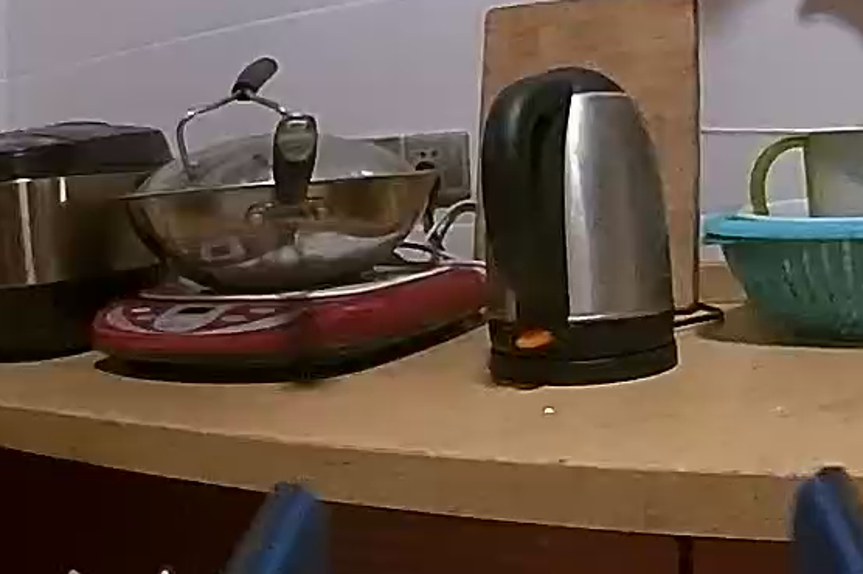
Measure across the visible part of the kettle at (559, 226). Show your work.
True span ≈ 13.7 cm
Endpoints: (487, 231), (665, 220)
Apparent span = √((665 - 487)² + (231 - 220)²) = 178 px
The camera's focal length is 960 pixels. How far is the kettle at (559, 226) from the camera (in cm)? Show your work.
Distance = focal length · true span / apparent span = 960 · 13.7 / 178 = 73.9 cm
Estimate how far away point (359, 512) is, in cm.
58.6
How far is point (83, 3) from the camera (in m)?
1.385
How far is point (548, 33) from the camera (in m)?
1.085
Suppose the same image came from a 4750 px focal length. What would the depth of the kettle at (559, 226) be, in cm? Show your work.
Distance = focal length · true span / apparent span = 4750 · 13.7 / 178 = 365.6 cm
